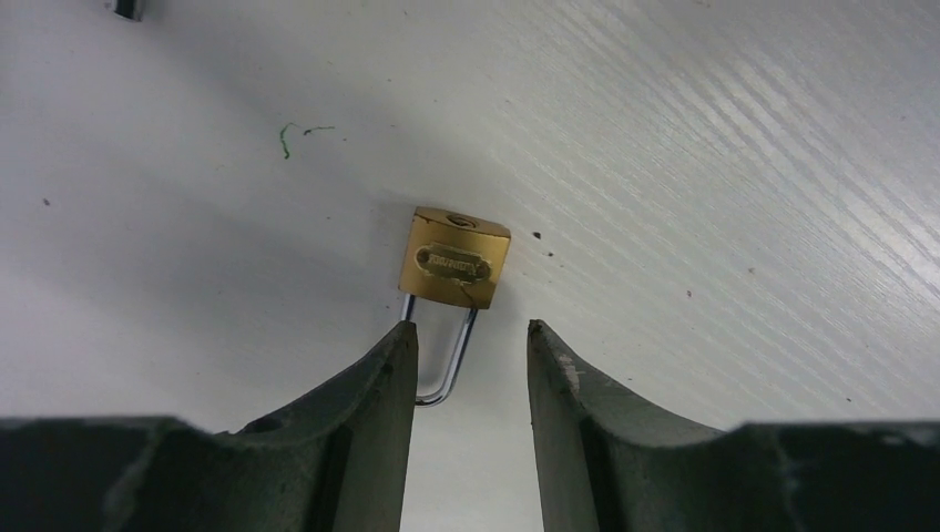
Hey, is the hand aimed at the keyhole at <457, 220> to within about 1 centimeter?
No
Check the distance from my fingertips to the small brass padlock at <455, 261>. No need to be exact.
Approximately 2 centimeters
Say the depth of the keyhole at <457, 220>. No need to be exact.
Approximately 15 centimeters
